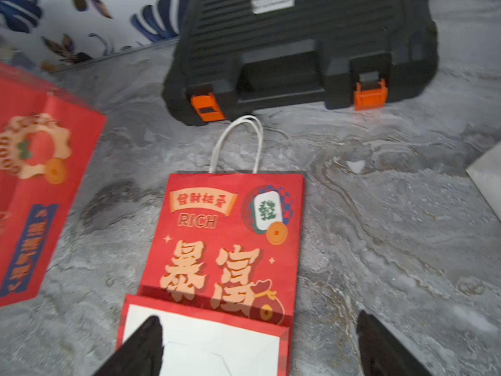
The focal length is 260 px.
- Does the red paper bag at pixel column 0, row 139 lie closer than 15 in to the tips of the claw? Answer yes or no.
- Yes
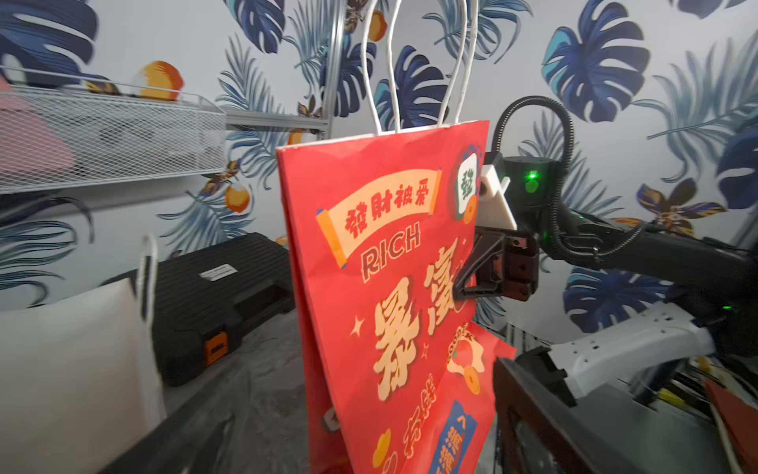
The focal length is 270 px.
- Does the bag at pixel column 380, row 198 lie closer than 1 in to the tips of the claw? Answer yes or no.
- No
